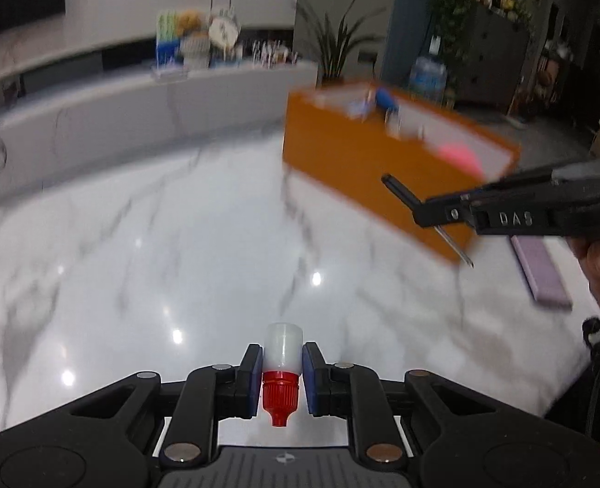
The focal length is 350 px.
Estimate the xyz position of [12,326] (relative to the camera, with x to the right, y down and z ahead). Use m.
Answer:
(-0.295, 0.078, 0.254)

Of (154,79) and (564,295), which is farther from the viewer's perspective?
(154,79)

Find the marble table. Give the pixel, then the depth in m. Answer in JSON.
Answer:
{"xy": [145, 248], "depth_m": 0.361}

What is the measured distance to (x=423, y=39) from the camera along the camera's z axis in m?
2.207

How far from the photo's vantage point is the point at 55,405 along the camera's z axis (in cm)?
20.8

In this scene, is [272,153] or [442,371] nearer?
[442,371]

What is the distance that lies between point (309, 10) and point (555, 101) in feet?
13.697

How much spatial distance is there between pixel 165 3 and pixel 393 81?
1.747 meters

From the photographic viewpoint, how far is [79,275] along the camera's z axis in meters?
0.320

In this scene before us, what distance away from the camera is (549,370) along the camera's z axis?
281 mm

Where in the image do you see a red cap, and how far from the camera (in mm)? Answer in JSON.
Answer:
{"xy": [280, 395], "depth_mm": 126}

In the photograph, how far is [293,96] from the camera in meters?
0.447

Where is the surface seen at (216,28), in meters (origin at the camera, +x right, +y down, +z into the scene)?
(-0.388, -1.053, 1.397)

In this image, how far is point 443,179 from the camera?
348 millimetres

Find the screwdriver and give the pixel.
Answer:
[399,188]

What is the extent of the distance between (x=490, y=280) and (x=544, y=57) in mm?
4927

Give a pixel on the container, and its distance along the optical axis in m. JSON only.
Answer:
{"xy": [357, 179], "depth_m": 0.436}

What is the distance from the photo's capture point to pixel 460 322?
0.326 m

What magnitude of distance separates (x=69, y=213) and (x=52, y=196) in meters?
0.073

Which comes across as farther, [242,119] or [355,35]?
[355,35]

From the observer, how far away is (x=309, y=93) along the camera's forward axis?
48.2cm
